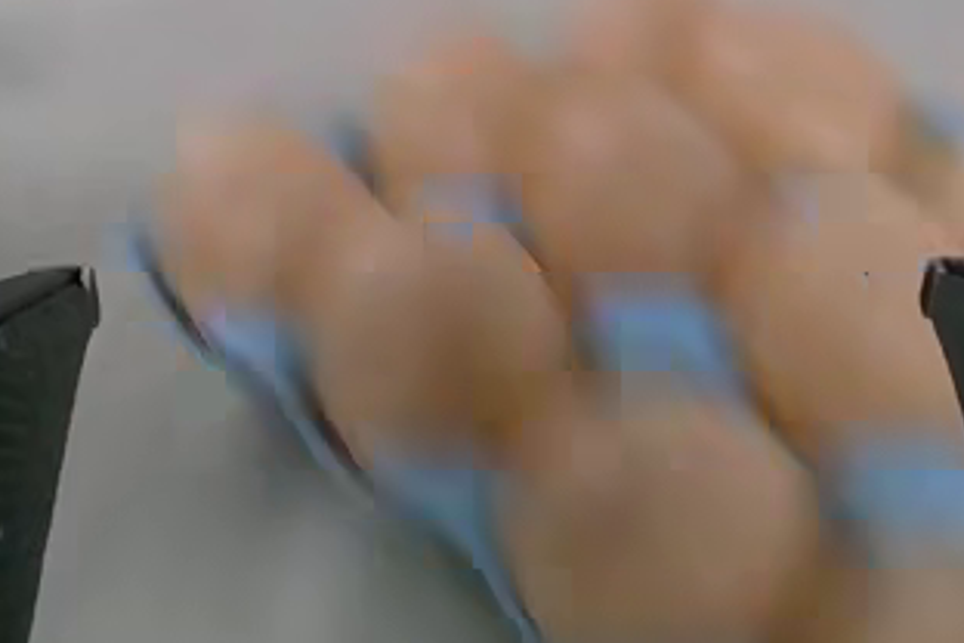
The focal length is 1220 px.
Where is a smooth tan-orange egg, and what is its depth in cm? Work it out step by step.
Location: (662, 523)
Edge pixels: (505, 549), (815, 520)
Span in the image = sqrt((815 - 505)**2 + (549 - 520)**2) = 311 px
Actual span ~ 4.0 cm
Depth = focal length * actual span / span in the image = 1220 * 4.0 / 311 = 15.7 cm
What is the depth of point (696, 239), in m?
0.204
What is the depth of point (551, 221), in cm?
21.0
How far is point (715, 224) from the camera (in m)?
0.206
